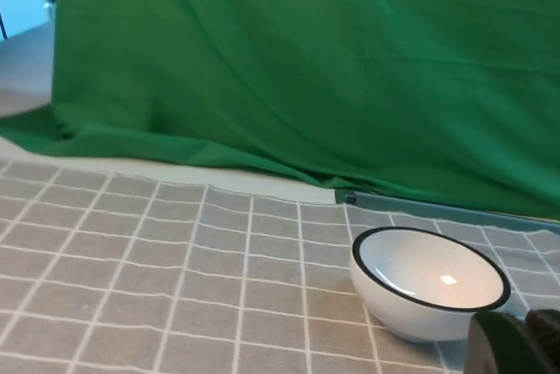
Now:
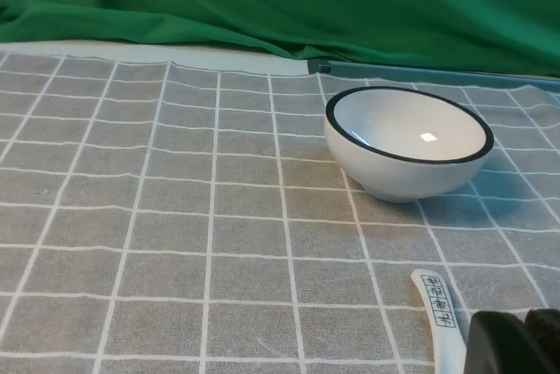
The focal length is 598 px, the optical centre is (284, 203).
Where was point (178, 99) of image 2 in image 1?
[213, 221]
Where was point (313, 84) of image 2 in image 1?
[339, 214]
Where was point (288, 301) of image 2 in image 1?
out of view
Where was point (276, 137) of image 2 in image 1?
[302, 265]
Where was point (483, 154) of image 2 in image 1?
[501, 304]
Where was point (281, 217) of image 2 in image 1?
[304, 349]
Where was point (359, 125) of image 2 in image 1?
[382, 262]
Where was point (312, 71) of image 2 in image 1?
[338, 201]
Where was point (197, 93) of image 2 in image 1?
[231, 217]
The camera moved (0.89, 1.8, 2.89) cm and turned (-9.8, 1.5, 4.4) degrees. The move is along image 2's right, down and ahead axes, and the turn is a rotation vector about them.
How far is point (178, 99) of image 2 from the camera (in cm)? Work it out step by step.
In image 1: (213, 221)
Lens distortion: small
With the camera's turn undone = (213, 221) rotated by (9.8, -1.5, -4.4) degrees = (194, 124)
Shift in y = 124 - 99 = 25 px
Pixels from centre = 124 - 203 = -79 px
Depth = (focal length * move down - pixels from centre * move ahead) / shift = (598 * 1.8 - (-79) * 2.89) / 25 = (1076.4 - (-228.31)) / 25 = 1304.71 / 25 = 52.2 cm
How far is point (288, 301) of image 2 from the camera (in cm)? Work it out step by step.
In image 1: out of view, so can't triangulate
Depth by eye ≈ 32.5 cm
